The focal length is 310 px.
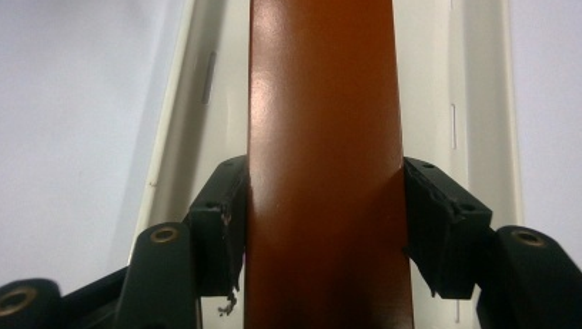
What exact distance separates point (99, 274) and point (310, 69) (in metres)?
0.149

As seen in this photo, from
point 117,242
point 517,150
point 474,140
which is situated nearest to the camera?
point 117,242

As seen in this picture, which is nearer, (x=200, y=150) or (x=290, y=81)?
(x=290, y=81)

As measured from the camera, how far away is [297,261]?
80mm

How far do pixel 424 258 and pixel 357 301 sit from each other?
0.065ft

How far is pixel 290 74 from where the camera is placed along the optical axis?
90 millimetres

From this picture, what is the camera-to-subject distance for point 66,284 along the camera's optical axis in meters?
0.153

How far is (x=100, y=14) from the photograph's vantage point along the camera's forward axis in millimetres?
182

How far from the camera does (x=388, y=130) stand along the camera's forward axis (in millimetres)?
87

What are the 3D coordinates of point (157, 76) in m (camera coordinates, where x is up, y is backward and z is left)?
(0.052, -0.183, 0.079)

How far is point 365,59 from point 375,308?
0.069m

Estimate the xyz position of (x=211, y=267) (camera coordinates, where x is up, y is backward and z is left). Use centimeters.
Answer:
(-2.3, -6.9, 1.8)

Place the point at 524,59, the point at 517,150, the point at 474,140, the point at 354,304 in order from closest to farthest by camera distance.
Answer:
the point at 354,304 < the point at 517,150 < the point at 474,140 < the point at 524,59

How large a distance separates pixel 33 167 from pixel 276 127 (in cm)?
14.8

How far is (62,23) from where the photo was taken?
6.91 inches

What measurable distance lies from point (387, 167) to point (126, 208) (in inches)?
5.61

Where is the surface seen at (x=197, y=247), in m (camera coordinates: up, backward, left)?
(-0.018, -0.067, 0.020)

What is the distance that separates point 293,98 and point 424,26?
0.199 m

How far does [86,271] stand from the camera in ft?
0.512

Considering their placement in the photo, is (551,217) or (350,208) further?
(551,217)

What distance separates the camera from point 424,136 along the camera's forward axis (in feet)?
0.712

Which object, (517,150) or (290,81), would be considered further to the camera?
(517,150)

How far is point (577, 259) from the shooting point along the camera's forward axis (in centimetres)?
23.1
